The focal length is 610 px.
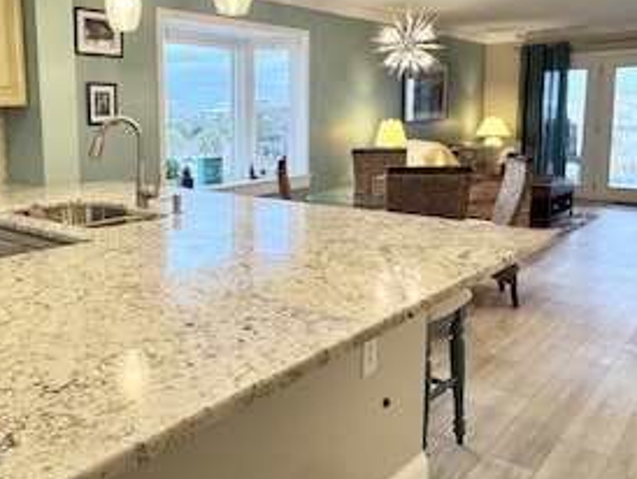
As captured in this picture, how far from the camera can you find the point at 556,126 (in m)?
8.70

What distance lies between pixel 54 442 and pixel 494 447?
214 cm

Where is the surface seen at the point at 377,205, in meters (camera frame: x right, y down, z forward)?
(0.43, -0.29, 4.99)

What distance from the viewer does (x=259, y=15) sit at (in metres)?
4.95

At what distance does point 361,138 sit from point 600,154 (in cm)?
399

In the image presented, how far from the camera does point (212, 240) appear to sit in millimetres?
1857

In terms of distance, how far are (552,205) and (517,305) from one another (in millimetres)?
2904

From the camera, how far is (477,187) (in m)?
5.13

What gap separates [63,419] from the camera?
787 mm

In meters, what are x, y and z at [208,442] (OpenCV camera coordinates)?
(-0.25, 0.43, 1.30)

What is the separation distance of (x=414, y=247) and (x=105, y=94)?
2.82m

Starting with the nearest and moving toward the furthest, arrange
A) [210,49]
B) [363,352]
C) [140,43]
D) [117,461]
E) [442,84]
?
[117,461], [363,352], [140,43], [210,49], [442,84]

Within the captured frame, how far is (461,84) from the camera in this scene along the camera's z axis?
8.68 m

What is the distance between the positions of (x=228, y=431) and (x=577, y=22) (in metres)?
7.98

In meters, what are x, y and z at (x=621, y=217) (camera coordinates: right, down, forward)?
(3.40, -0.30, 7.55)

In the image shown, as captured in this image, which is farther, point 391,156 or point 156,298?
point 391,156

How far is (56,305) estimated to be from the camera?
1.22 m

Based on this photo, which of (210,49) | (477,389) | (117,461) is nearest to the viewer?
(117,461)

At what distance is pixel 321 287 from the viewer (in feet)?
4.56

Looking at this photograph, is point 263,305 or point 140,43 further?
point 140,43

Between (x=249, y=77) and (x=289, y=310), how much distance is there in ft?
14.2

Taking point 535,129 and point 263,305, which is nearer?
point 263,305

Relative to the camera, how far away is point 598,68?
27.9ft
